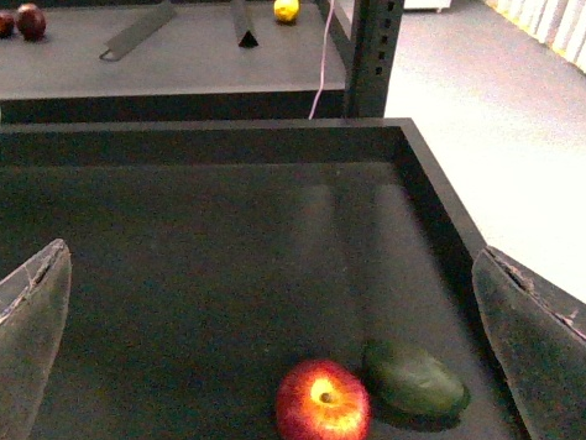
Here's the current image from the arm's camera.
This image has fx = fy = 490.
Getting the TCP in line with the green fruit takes 0.15 m right and 0.33 m down.
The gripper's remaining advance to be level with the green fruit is 0.21 m.
